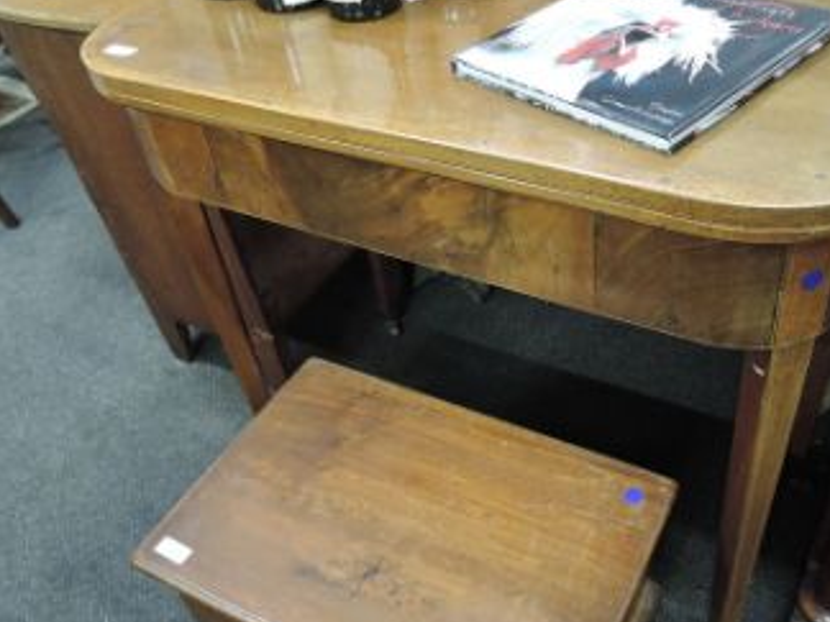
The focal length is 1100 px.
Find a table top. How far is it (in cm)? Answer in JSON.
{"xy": [523, 149], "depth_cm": 95.2}
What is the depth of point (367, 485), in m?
1.236
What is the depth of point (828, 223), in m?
0.875
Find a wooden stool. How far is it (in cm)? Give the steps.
Location: (416, 561)
Opposite edges: (165, 520), (636, 602)
Size in pixels = sqrt((636 - 165)**2 + (602 - 520)**2) = 478 px
Actual size ~ 51.2 cm
Distance from the camera = focal length * actual size / size in pixels = 1100 * 51.2 / 478 = 117.8 cm
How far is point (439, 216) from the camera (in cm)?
104.4
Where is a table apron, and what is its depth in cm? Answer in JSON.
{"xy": [490, 236], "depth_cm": 102.6}
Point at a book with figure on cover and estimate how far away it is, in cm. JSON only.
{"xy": [646, 55], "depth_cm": 101.8}
